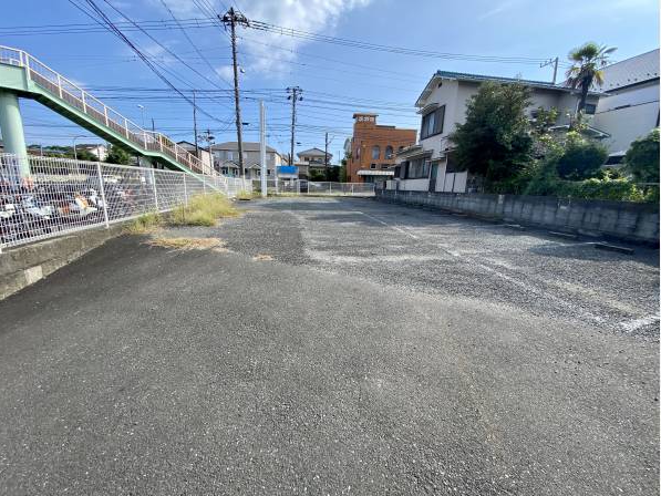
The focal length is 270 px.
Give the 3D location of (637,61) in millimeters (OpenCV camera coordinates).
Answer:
(23538, -14333, 21016)

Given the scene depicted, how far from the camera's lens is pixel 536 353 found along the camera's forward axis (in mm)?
2037

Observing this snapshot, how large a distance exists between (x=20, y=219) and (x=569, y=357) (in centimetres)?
583

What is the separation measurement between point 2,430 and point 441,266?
14.3ft

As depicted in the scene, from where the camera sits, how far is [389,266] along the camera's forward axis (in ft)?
13.4

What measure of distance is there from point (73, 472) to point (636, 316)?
4.34 metres

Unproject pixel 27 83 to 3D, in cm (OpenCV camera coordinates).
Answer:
(-1061, -575, 952)

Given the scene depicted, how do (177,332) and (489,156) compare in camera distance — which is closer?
(177,332)

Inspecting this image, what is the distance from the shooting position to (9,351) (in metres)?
2.01

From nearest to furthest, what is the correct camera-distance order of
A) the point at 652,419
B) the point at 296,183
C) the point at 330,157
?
the point at 652,419 < the point at 296,183 < the point at 330,157

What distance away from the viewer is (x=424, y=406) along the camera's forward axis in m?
1.55

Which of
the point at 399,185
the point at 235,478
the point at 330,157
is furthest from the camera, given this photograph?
the point at 330,157

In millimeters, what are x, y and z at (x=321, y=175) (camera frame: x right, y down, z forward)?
(-1321, -10741, 40366)

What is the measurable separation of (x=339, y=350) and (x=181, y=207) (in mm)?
7326

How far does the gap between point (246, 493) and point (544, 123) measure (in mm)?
14140

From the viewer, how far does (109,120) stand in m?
11.9

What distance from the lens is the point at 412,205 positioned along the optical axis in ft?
51.6

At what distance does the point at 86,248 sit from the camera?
4358 mm

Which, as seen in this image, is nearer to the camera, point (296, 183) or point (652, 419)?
point (652, 419)

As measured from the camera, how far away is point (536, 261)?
4.44 meters

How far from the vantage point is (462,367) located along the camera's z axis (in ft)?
6.17

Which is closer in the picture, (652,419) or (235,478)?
(235,478)

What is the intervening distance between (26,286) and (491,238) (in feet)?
26.0
